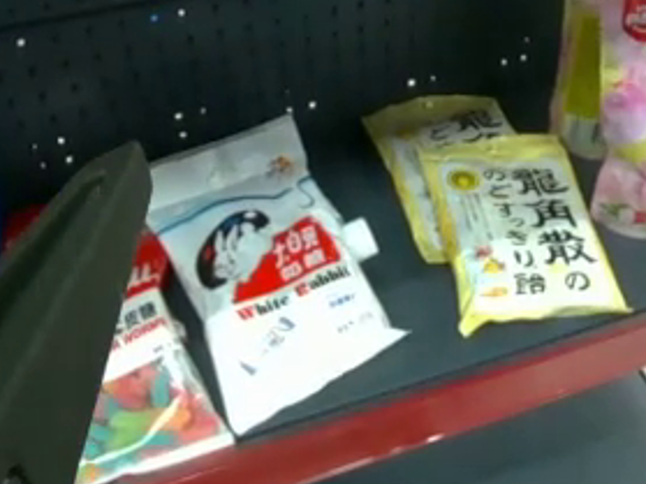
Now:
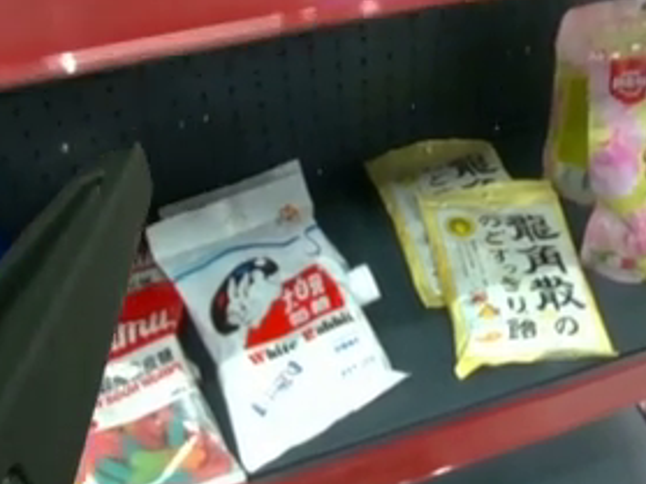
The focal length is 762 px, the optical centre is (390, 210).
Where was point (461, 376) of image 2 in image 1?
[465, 333]
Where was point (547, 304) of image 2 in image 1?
[556, 258]
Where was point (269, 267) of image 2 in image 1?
[260, 220]
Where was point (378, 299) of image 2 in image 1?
[376, 254]
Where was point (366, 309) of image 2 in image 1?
[363, 264]
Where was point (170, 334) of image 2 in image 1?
[152, 288]
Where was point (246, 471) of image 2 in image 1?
[234, 433]
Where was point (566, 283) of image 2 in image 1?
[576, 237]
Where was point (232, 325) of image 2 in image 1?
[219, 279]
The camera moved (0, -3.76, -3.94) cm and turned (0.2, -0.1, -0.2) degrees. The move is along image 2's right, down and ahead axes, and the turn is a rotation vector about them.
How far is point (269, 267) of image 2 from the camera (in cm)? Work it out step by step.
Match in image 1: (260, 220)
Lens distortion: small
Corrected for the turn = (260, 220) rotated by (-0.2, 0.1, 0.2) degrees = (261, 222)
Parallax in y = 222 - 267 = -45 px
Pixels from centre = 222 - 210 = 12 px
Depth = (focal length * move down - pixels from centre * move ahead) / parallax = (762 * (-3.76) - 12 * (-3.94)) / (-45) = (-2865.12 - (-47.28)) / (-45) = -2817.84 / (-45) = 62.6 cm
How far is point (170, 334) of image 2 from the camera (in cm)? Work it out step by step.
Match in image 1: (152, 288)
Lens distortion: small
Corrected for the turn = (152, 288) rotated by (-0.2, 0.1, 0.2) degrees = (153, 290)
Parallax in y = 290 - 334 = -44 px
Pixels from centre = 290 - 210 = 80 px
Depth = (focal length * move down - pixels from centre * move ahead) / parallax = (762 * (-3.76) - 80 * (-3.94)) / (-44) = (-2865.12 - (-315.2)) / (-44) = -2549.92 / (-44) = 58.0 cm
